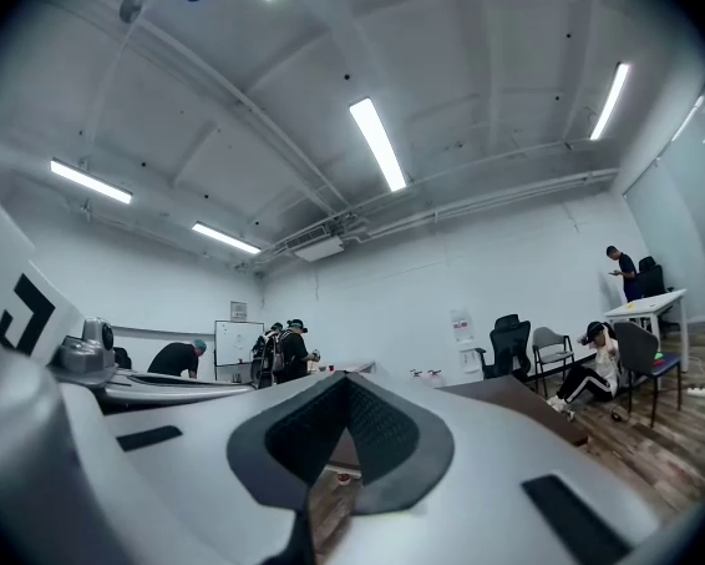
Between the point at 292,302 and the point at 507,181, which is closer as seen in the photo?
the point at 507,181

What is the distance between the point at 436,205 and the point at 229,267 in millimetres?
5135

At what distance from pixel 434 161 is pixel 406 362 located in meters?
3.726

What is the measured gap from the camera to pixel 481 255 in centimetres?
293.4

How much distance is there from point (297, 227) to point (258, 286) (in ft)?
7.921

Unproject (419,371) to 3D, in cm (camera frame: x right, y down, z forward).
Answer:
(117.4, 154.7, 304.2)

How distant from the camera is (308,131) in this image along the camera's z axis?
2.196 metres

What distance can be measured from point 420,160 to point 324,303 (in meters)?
3.518

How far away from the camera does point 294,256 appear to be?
483.8 centimetres

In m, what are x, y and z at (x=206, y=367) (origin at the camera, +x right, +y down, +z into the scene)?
(-3.348, 1.949, 3.444)

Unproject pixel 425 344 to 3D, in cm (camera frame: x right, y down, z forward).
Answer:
(127.8, 108.6, 310.6)

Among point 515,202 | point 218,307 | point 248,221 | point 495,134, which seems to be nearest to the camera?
point 495,134

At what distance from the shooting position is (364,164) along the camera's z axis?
2889 mm

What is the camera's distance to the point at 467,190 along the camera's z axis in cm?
300.2

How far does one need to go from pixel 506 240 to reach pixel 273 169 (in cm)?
407.1

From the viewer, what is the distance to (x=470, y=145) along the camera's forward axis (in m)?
2.653

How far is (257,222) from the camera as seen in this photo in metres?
3.646

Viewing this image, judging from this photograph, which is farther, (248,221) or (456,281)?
(248,221)

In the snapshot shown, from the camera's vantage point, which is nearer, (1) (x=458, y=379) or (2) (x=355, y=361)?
(1) (x=458, y=379)

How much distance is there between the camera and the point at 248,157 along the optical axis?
2286mm

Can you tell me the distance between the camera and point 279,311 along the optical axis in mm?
4862

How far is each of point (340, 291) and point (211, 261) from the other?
3425 millimetres

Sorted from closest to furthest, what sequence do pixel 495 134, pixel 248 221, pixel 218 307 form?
pixel 495 134, pixel 248 221, pixel 218 307
